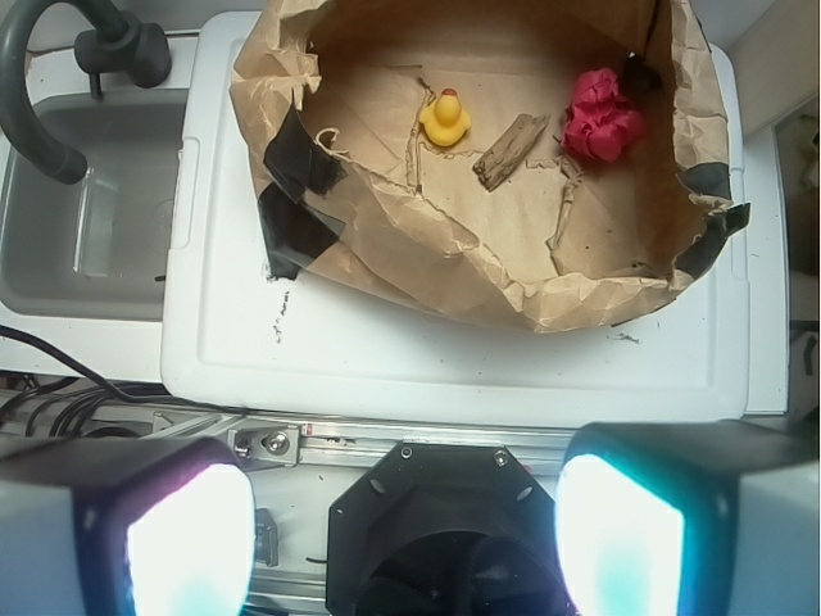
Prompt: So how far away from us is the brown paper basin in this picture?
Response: The camera is 0.172 metres from the brown paper basin.

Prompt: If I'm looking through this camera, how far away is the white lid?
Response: It's roughly 0.286 metres from the lens.

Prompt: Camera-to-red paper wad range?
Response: 0.257 metres or so.

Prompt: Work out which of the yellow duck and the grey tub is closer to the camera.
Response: The yellow duck is nearer.

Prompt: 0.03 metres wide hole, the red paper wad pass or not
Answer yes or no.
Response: No.

